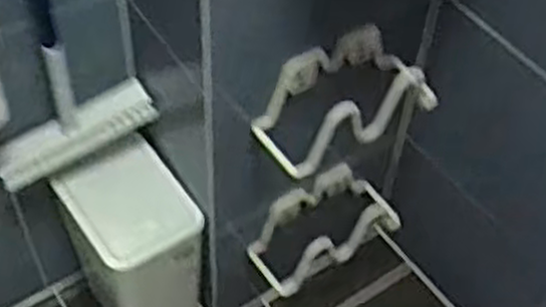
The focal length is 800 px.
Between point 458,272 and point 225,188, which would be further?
point 458,272

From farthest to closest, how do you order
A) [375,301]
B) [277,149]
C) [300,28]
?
[375,301] → [300,28] → [277,149]

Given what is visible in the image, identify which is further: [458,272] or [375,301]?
[375,301]

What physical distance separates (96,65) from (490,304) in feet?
2.525

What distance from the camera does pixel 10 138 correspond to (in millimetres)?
1090

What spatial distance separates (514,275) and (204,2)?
73.3 cm

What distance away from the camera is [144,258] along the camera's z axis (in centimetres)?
113.9

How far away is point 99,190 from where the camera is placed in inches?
46.05

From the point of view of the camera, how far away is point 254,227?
4.133ft

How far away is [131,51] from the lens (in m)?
1.123

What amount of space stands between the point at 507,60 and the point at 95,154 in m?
0.591

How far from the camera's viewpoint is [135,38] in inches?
43.76

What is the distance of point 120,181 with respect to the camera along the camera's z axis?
3.869 feet

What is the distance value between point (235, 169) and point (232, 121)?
0.080m

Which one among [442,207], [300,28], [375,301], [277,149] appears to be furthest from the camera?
[375,301]

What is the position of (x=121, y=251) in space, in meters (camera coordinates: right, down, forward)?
(-0.211, 0.137, 1.125)

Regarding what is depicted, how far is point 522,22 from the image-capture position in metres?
1.020

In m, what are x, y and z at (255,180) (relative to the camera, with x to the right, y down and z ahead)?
(-0.026, 0.040, 1.191)

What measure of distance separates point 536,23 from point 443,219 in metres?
0.459

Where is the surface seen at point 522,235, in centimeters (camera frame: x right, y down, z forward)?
(38.7, 12.7, 122.7)

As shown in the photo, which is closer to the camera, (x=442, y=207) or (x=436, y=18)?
(x=436, y=18)

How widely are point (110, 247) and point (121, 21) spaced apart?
0.313 metres

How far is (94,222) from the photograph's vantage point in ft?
3.762
